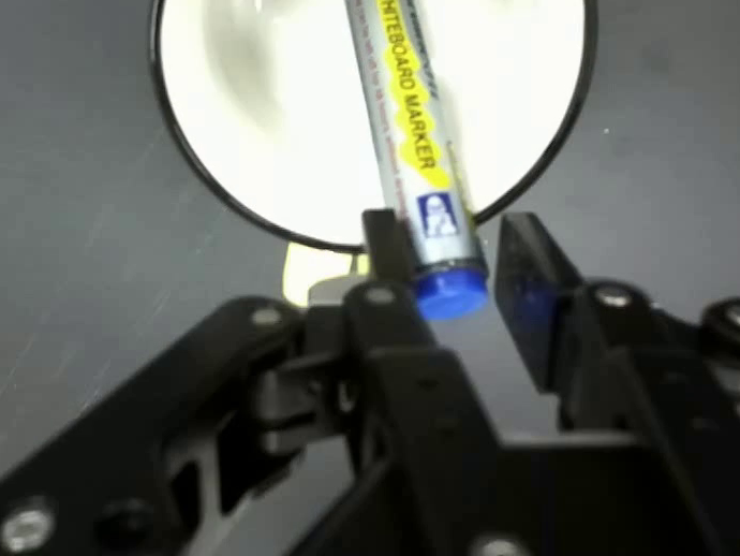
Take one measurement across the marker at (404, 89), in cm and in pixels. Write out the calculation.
Real span ≈ 1.6 cm
Endpoints: (365, 100), (434, 82)
Span in pixels = √((434 − 365)² + (100 − 82)²) = 71 px
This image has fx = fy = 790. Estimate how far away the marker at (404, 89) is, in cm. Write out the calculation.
Depth = focal length × real span ÷ span in pixels = 790 × 1.6 ÷ 71 = 17.8 cm
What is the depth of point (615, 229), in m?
0.28
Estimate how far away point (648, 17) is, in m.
0.25
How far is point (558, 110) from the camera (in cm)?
17.3
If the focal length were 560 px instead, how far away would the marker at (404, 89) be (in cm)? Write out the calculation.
Depth = focal length × real span ÷ span in pixels = 560 × 1.6 ÷ 71 = 12.6 cm
